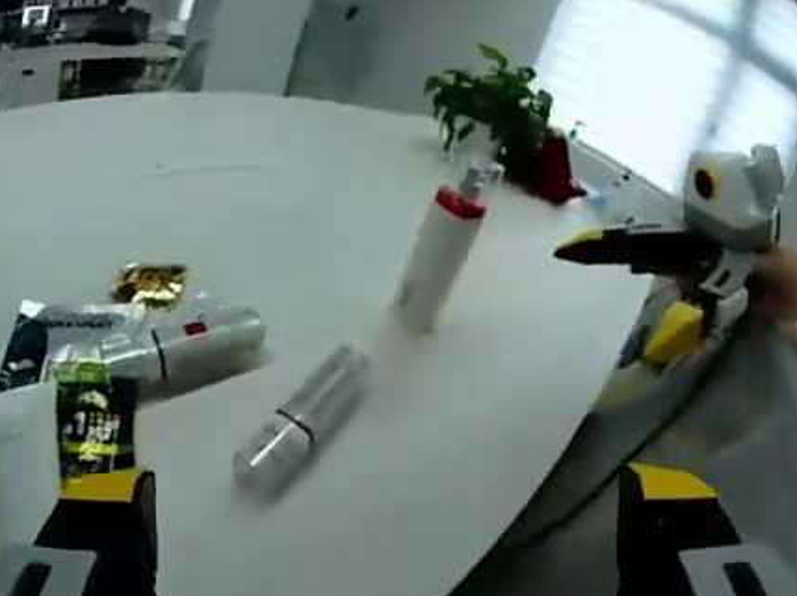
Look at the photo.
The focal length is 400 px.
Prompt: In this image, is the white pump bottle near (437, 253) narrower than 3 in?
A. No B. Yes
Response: B. Yes

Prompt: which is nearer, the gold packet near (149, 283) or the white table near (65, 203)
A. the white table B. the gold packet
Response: B. the gold packet

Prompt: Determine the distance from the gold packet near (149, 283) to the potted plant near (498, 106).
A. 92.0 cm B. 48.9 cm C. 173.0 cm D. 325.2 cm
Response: A. 92.0 cm

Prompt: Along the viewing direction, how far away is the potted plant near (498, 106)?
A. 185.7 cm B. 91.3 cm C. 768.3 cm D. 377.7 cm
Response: B. 91.3 cm

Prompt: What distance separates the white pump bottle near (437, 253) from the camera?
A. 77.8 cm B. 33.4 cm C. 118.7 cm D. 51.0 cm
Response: B. 33.4 cm

